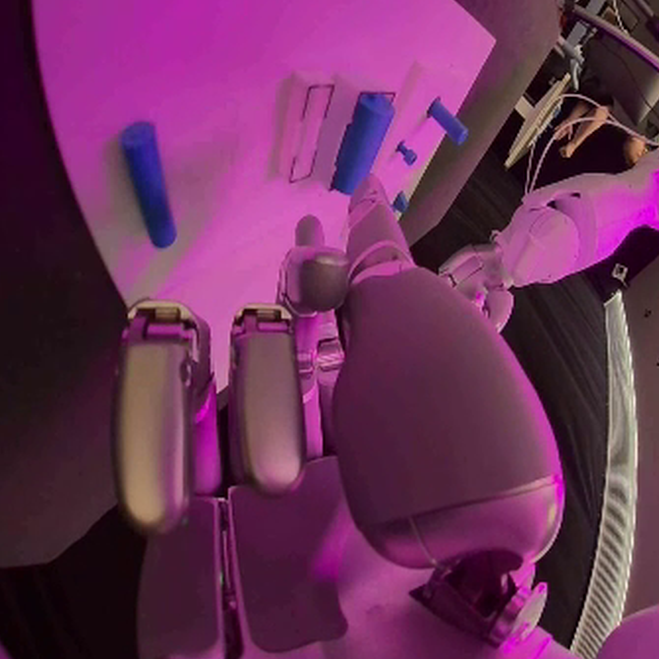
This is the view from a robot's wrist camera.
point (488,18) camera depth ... 0.163 m
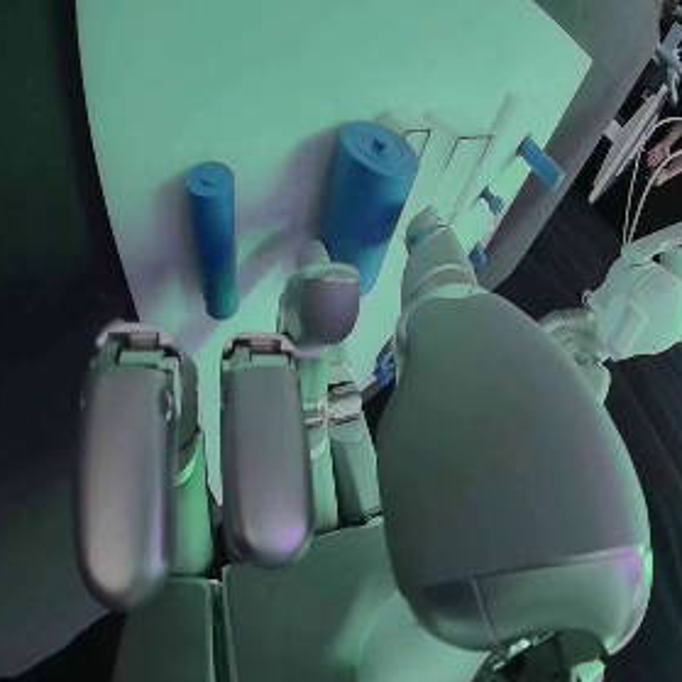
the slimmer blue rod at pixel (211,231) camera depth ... 0.097 m
